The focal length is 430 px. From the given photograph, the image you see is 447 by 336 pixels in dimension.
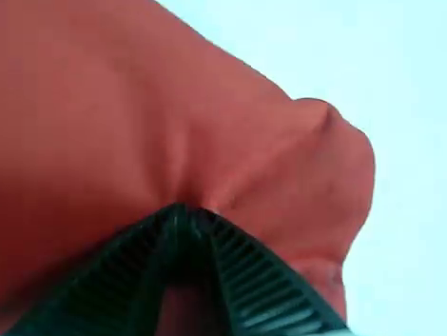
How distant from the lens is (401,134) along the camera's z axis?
9.31 inches

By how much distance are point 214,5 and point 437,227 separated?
17.6cm

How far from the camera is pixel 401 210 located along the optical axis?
0.240 m

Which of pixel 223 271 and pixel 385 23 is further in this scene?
pixel 385 23

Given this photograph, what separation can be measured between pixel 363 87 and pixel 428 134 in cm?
5.2

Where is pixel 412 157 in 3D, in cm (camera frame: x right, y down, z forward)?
(10.5, -0.6, 24.1)

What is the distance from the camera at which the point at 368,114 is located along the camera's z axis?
0.744 ft

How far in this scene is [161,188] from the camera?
14.9cm

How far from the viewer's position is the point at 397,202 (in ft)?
0.785

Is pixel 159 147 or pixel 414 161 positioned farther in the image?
pixel 414 161

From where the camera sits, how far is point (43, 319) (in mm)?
86

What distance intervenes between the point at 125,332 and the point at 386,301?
0.640 feet

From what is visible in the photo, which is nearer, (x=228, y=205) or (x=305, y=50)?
(x=228, y=205)

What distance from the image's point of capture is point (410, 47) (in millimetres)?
235

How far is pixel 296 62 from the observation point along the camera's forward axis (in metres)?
0.209

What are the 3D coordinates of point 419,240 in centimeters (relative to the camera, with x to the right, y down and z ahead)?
(11.1, 4.1, 24.7)

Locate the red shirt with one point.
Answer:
(92, 79)
